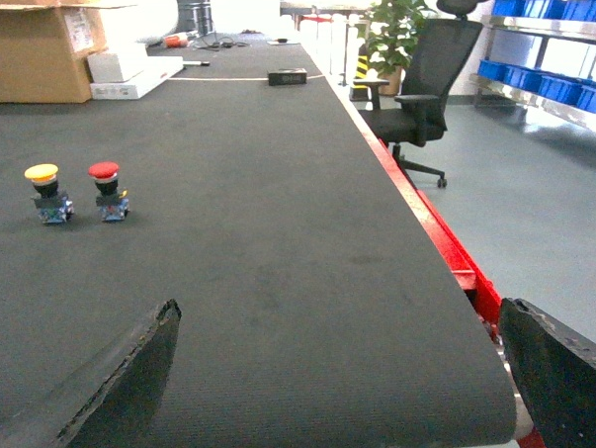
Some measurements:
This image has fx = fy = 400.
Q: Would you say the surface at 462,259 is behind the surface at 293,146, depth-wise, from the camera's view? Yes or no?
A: No.
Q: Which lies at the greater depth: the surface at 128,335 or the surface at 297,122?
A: surface at 297,122
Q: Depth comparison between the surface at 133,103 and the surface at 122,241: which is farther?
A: surface at 133,103
